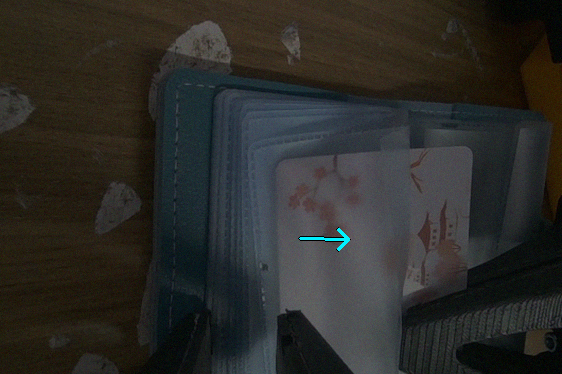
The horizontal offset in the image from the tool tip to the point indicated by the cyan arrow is 0.027 m right.
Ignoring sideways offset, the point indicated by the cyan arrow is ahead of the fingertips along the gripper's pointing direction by 0.020 m.
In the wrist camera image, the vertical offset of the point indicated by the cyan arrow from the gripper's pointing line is 0.014 m up.
